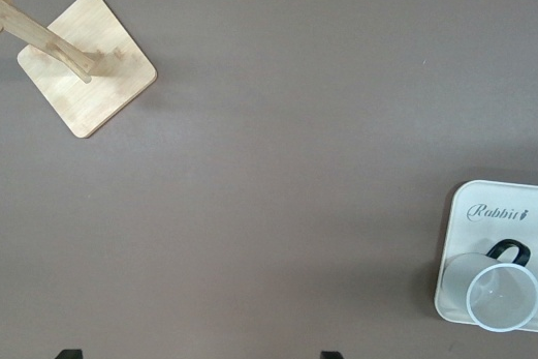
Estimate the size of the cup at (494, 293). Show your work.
Actual span ~ 10.9 cm
Endpoints: (480, 253), (507, 330)
Span in the image = sqrt((507 - 480)**2 + (330 - 253)**2) = 82 px
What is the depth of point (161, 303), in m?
0.657
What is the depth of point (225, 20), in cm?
59.4
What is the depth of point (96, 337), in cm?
67.2
